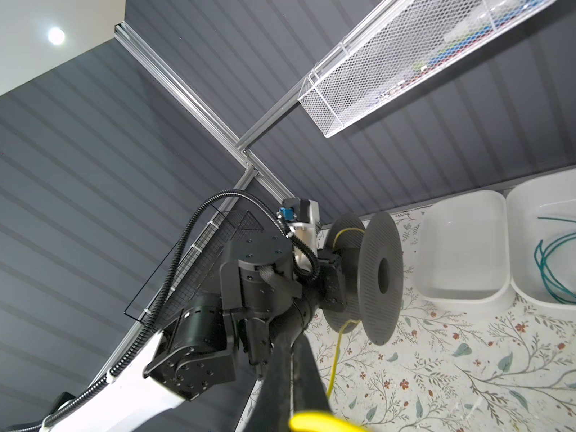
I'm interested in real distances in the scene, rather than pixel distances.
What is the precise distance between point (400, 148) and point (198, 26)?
61.6cm

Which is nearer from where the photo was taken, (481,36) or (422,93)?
(481,36)

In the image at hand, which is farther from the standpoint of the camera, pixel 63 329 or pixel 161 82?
pixel 161 82

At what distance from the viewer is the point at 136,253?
2.226 feet

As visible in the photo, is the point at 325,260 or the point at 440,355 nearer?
the point at 325,260

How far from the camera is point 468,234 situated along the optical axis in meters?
0.541

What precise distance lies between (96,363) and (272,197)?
2.246 feet

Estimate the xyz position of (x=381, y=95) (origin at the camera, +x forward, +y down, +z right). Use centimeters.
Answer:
(43.5, -20.6, 17.1)

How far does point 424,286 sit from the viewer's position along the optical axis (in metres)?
0.511

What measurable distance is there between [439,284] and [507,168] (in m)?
0.311

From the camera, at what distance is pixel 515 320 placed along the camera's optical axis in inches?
15.74

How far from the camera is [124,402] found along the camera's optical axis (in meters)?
0.256

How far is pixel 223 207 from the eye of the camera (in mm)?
837

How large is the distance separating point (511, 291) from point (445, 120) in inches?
13.88

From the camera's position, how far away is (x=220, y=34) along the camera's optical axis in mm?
628

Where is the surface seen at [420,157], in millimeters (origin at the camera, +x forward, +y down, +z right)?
(635, -147, 353)

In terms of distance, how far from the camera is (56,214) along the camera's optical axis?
59.6cm

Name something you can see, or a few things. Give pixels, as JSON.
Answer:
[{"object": "black spool", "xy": [379, 262]}]
